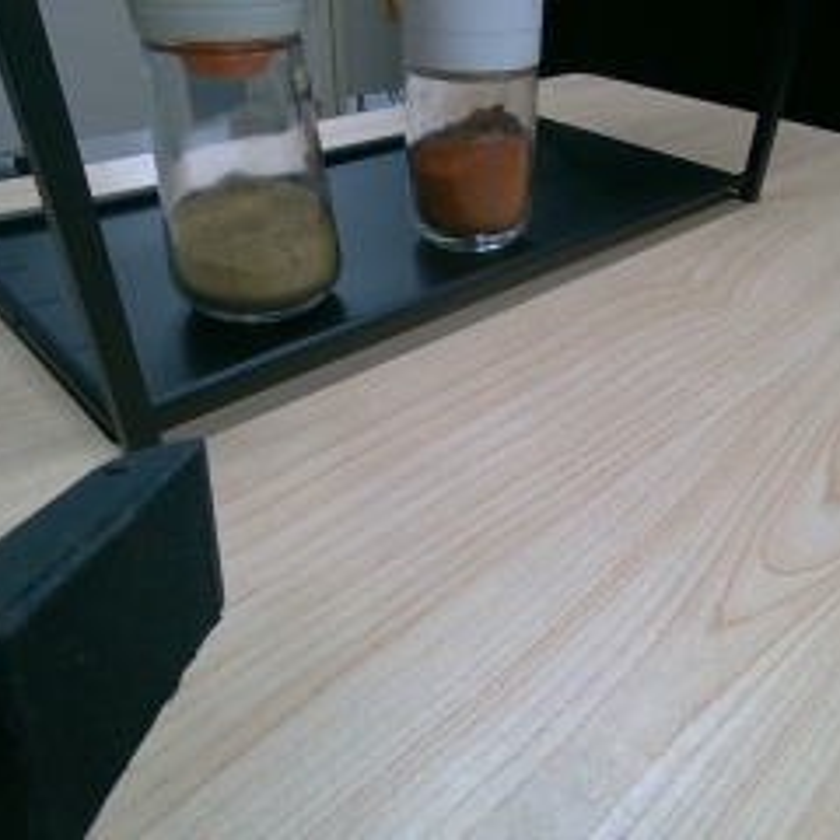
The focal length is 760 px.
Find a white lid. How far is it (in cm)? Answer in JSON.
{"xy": [470, 36], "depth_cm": 33.5}
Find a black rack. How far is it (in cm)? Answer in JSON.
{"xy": [99, 281], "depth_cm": 22.4}
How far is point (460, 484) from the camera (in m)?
0.259
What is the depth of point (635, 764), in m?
0.178
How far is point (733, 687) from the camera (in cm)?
19.7
